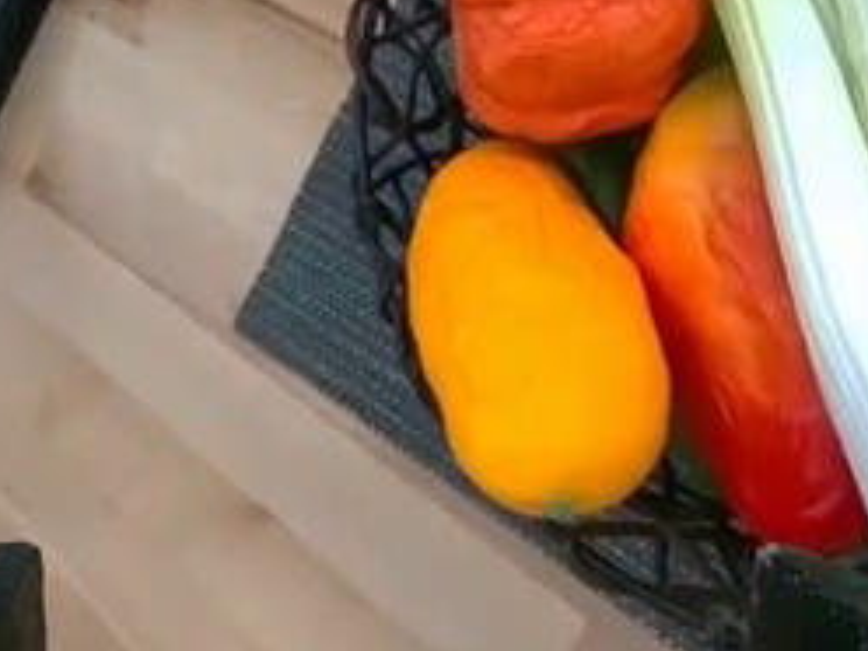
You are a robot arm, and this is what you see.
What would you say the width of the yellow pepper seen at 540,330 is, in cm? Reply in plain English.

The yellow pepper seen at 540,330 measures 5.7 centimeters across.

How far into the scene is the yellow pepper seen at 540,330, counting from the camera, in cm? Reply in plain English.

The yellow pepper seen at 540,330 lies at roughly 25.7 centimeters from the camera.

